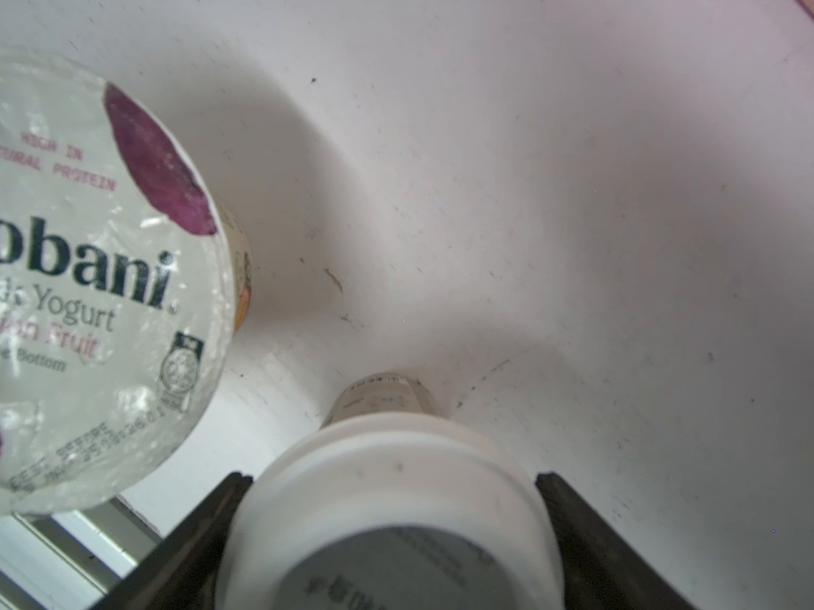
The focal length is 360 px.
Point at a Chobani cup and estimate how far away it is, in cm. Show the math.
Location: (37, 281)
Endpoints: (59, 58), (59, 512)
Apparent size = 512 - 58 = 454 px
Physical size ≈ 9.2 cm
Depth = focal length × physical size / apparent size = 360 × 9.2 / 454 = 7.3 cm
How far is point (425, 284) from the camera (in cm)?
13.3
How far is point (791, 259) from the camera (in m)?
0.139
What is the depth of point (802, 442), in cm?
14.7
